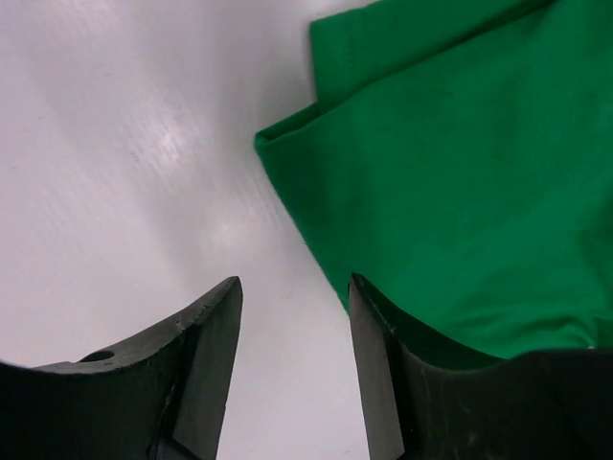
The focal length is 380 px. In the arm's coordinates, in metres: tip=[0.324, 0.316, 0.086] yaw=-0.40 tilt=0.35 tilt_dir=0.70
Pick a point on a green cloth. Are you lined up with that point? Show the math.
Green cloth: pixel (443, 172)
Going straight down, the gripper lands at: (280, 211)
Offset right in the picture ≈ 0.072 m
Offset up in the picture ≈ 0.027 m
Picture right, in the arm's axes = (cos(yaw), sin(yaw)) = (cos(-0.40), sin(-0.40)) = (0.921, -0.389)
Picture up, in the arm's axes = (-sin(yaw), cos(yaw)) = (0.389, 0.921)
Move = offset right * picture right + offset up * picture up = 0.072 * (0.921, -0.389) + 0.027 * (0.389, 0.921) = (0.077, -0.003) m
Goal = tip + move = (0.324, 0.316) + (0.077, -0.003) = (0.401, 0.313) m
Length of the move = sqrt(0.077^2 + (-0.003)^2) = 0.077 m
Lined up (within 0.02 m)? 0.077 >= 0.02, so no
